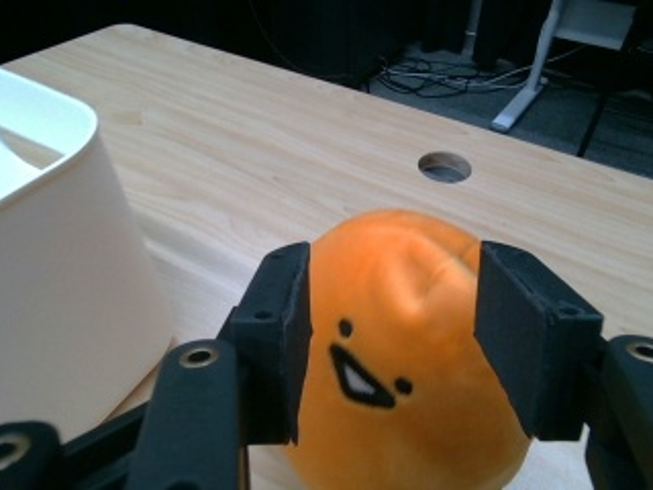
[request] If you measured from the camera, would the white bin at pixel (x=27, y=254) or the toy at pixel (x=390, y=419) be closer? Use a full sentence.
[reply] Of the white bin at pixel (x=27, y=254) and the toy at pixel (x=390, y=419), nearest the camera position is the toy.
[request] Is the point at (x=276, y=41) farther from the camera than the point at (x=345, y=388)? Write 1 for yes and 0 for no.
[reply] 1
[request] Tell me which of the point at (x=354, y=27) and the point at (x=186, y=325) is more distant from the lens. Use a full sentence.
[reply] When the point at (x=354, y=27) and the point at (x=186, y=325) are compared by camera distance, the farther is the point at (x=354, y=27).
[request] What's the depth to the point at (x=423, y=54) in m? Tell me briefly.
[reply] The camera depth at the point at (x=423, y=54) is 2.139 m.
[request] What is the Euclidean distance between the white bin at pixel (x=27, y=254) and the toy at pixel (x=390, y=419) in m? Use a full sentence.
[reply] distance from the white bin at pixel (x=27, y=254) to the toy at pixel (x=390, y=419) is roughly 0.142 m
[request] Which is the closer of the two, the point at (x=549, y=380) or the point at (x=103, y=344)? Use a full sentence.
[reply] Comparing how far the point at (x=549, y=380) and the point at (x=103, y=344) are from the camera, the nearer is the point at (x=549, y=380).
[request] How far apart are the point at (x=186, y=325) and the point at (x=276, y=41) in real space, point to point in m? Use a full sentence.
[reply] distance from the point at (x=186, y=325) to the point at (x=276, y=41) is roughly 1.653 m
